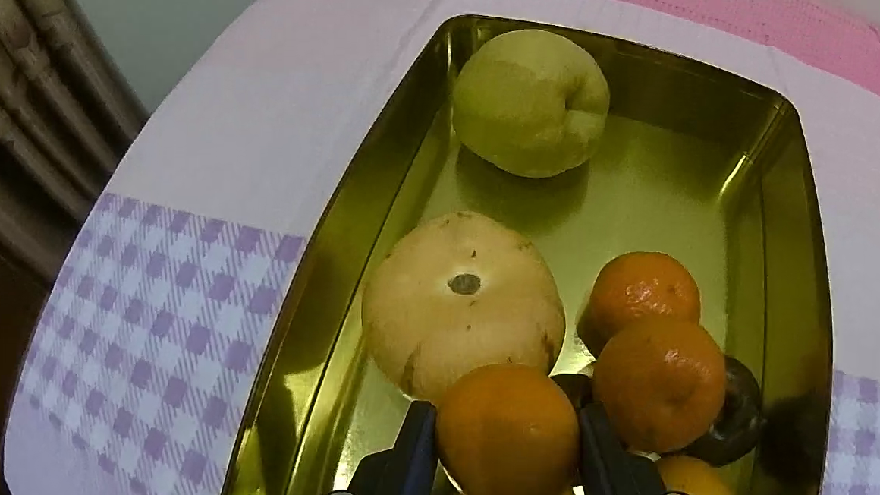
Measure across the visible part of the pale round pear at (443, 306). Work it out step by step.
Physical span ≈ 6.1 cm
Opposite edges: (362, 329), (553, 277)
Span in pixels = sqrt((553 - 362)^2 + (329 - 277)^2) = 198 px
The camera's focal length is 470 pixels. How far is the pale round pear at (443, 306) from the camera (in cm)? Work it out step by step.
Depth = focal length * physical span / span in pixels = 470 * 6.1 / 198 = 14.5 cm
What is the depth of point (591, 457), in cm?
9.5
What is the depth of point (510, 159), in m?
0.18
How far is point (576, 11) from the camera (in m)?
0.27
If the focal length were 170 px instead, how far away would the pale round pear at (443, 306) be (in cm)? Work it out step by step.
Depth = focal length * physical span / span in pixels = 170 * 6.1 / 198 = 5.2 cm
